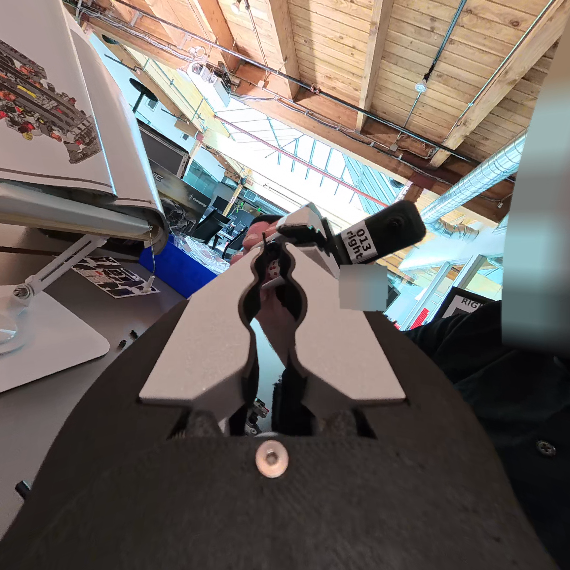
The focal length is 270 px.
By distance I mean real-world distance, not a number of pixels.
Going straight from the point at (392, 334) to the point at (23, 102) covers 28.3 cm.
Going straight from the point at (480, 201) to the point at (68, 77) covers 479.9 cm.
Going straight from the point at (288, 402) to the point at (513, 95) covers 375.8 cm.
Looking through the camera, the point at (480, 201) is about 386.0 cm away.
From the lens, the point at (288, 402) is about 38.0 cm away.
Relative to the camera, the point at (513, 95) sits at a depth of 263.2 cm.
Of the point at (23, 102) and the point at (392, 334), the one with the larger depth is the point at (23, 102).
The nearer to the camera, of the point at (68, 77) and the point at (127, 403), is the point at (127, 403).
